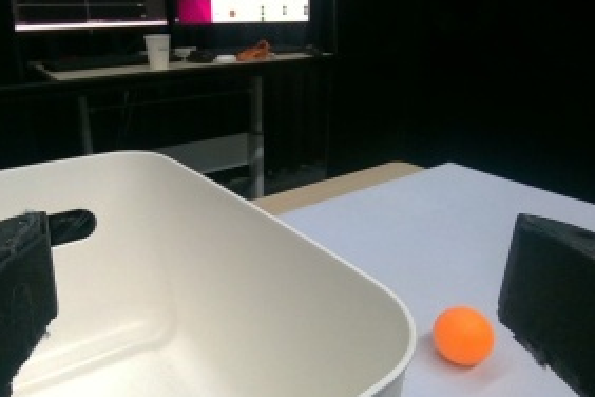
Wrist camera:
the cup is the destination; in depth from the camera, the white plastic bin near (228,343) goes farther
toward the ping-pong ball, the camera-relative depth direction for the cup: closer
Left/right direction to push the ping-pong ball to the cup: left.
Toward the cup, the white plastic bin near (228,343) must move in the image in this vertical direction: up.
In the image, the white plastic bin near (228,343) is, relative to the ping-pong ball, on the left.
The answer for where the ping-pong ball is vertically in the image relative to the cup is down.
